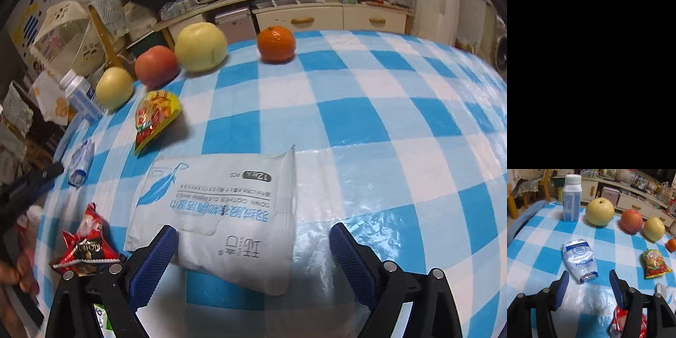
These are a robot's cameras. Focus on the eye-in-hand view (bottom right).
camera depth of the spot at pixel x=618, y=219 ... 306 mm
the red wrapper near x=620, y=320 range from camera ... 121 mm
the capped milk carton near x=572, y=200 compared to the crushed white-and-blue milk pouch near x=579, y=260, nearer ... The crushed white-and-blue milk pouch
